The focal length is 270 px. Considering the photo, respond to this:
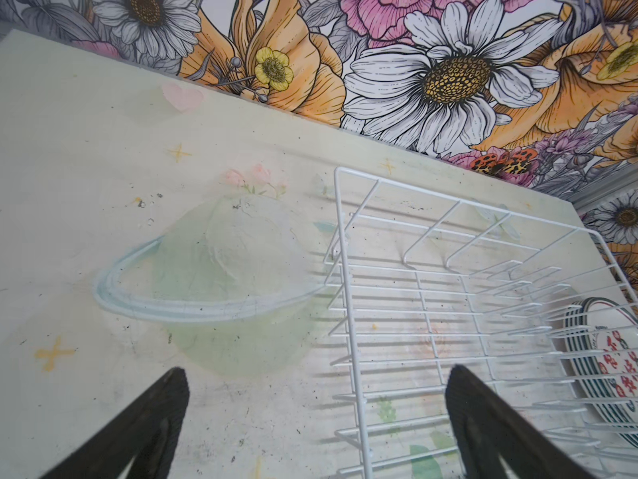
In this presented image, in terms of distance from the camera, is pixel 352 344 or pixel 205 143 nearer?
pixel 352 344

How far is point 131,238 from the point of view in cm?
26.5

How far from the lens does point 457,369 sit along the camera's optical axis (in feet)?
0.313

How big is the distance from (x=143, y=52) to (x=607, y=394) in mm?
772

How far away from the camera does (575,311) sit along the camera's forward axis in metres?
0.430

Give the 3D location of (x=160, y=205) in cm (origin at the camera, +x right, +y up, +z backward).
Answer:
(-17.2, 3.5, -29.0)

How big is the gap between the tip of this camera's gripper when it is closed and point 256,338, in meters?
0.190

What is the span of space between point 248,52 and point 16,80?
261 mm

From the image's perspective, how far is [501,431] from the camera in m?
0.073

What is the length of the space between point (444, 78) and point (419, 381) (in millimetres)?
416

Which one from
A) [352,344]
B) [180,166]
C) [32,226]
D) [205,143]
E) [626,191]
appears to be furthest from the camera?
[626,191]

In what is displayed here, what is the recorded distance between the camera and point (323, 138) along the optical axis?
1.424 feet

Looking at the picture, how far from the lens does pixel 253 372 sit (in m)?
0.257

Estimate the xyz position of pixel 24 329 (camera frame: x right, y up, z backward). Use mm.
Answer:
(-227, -65, -210)

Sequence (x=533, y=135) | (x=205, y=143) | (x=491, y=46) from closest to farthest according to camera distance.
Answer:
(x=205, y=143) → (x=491, y=46) → (x=533, y=135)

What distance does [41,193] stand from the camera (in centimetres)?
25.2

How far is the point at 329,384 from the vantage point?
278mm

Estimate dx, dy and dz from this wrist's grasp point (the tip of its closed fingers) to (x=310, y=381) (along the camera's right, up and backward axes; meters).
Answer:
(-0.008, -0.084, -0.177)

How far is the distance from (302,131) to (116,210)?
270 mm

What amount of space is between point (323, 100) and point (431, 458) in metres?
0.473

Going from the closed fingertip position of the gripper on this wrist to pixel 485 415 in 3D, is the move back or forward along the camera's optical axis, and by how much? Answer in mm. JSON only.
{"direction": "back", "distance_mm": 17}

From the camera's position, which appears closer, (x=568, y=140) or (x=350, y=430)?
(x=350, y=430)

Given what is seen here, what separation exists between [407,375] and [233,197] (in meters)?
0.284

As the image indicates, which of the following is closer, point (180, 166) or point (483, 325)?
point (180, 166)

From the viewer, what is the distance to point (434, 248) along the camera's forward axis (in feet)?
1.395

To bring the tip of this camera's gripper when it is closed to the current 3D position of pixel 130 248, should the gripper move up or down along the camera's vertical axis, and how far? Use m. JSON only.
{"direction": "up", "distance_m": 0.040}

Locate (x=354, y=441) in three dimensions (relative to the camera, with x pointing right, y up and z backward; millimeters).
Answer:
(34, -179, -262)
